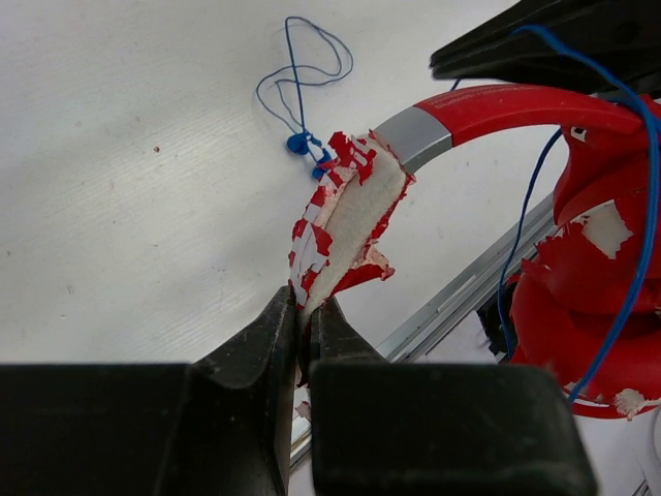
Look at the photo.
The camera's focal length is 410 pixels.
Prompt: Measure the spot at x=59, y=206 to the cups located at x=578, y=274, straight line. Use m. Answer in JSON.
Response: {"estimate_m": 0.320}

Prompt: Need the farther of the spot at x=243, y=315 and the cups located at x=578, y=274 from the camera. Answer in JSON.
Response: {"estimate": "spot at x=243, y=315"}

Prompt: am i right that the spot at x=350, y=354 is further from camera than the spot at x=590, y=279
Answer in JSON.
Response: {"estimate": false}

